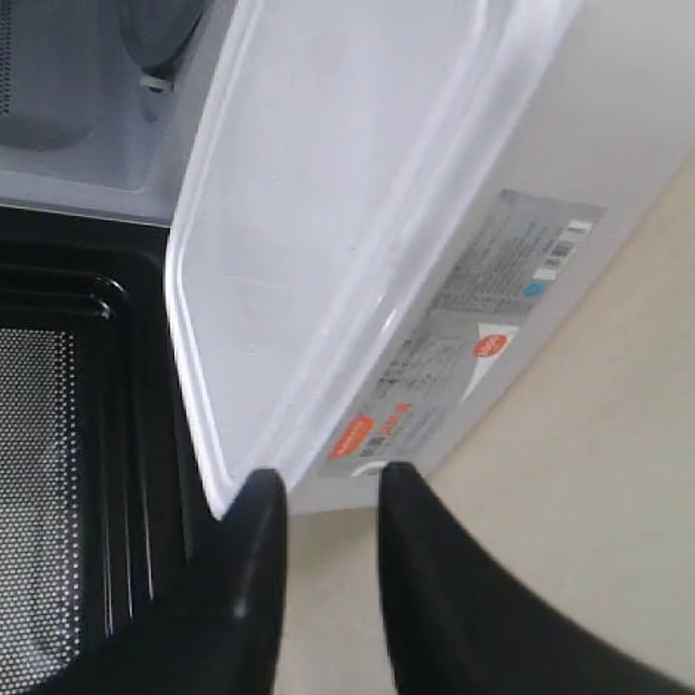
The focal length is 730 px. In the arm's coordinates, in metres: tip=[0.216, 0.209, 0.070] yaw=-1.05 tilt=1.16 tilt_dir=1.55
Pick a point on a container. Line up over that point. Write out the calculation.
Container: at (360, 192)
Where the gripper would land: (669, 503)
Offset right in the picture ≈ -0.036 m
Offset up in the picture ≈ 0.070 m
Picture right, in the arm's axes = (cos(yaw), sin(yaw)) = (cos(-1.05), sin(-1.05)) = (0.498, -0.867)
Picture up, in the arm's axes = (-sin(yaw), cos(yaw)) = (0.867, 0.498)
Move = offset right × picture right + offset up × picture up = -0.036 × (0.498, -0.867) + 0.070 × (0.867, 0.498) = (0.043, 0.066) m
Target = tip + move = (0.216, 0.209) + (0.043, 0.066) = (0.259, 0.275) m
Length of the move = √(0.043² + 0.066²) = 0.079 m
Already lined up (within 0.02 m)? 0.079 ≥ 0.02, so no
